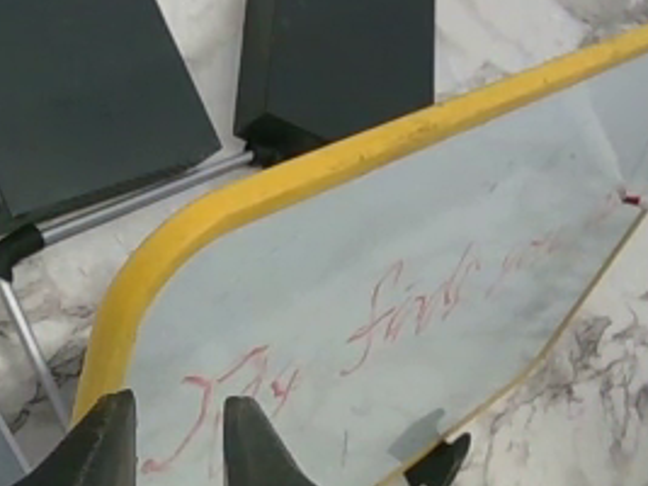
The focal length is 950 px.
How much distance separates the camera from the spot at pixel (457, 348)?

31.9 cm.

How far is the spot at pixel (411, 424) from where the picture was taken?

34.5 cm.

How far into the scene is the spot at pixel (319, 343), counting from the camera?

21.4 cm.

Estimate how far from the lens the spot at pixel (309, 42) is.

42.9 cm.

